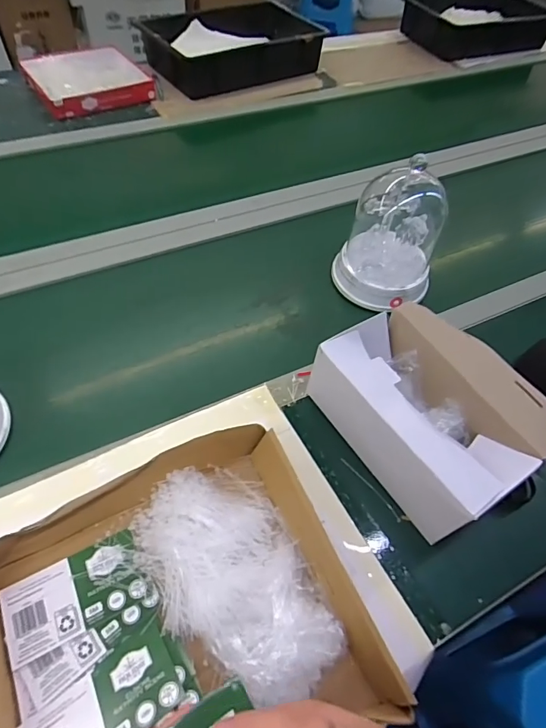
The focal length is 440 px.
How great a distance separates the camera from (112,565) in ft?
1.403

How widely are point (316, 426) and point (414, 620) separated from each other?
22.7cm

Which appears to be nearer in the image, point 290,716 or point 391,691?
point 290,716

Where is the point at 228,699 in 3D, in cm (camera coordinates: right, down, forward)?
(-2.8, 21.0, 27.4)

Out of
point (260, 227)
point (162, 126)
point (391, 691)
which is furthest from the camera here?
point (162, 126)

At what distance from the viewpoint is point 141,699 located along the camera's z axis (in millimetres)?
358

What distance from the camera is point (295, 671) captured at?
0.376m

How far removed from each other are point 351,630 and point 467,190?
211.2cm

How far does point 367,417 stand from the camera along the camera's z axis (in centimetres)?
46.9

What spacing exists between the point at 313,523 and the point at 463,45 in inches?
54.31

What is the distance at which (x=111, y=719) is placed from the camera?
35.1 centimetres

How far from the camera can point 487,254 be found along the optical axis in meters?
1.997

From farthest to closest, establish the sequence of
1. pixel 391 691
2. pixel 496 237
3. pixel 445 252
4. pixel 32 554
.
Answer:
pixel 445 252 > pixel 496 237 > pixel 32 554 > pixel 391 691

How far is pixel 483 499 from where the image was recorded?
1.344 ft

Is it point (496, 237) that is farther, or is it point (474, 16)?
point (496, 237)

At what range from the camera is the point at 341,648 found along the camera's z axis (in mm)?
386

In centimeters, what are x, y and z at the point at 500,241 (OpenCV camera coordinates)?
(99.7, -53.8, 191.5)

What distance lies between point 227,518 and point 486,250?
1.988 m

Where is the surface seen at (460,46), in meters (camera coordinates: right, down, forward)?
(0.515, -0.874, 1.204)

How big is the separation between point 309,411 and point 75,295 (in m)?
0.428

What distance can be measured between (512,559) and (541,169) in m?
1.646

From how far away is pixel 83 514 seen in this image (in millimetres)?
453

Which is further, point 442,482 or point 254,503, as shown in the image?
point 254,503
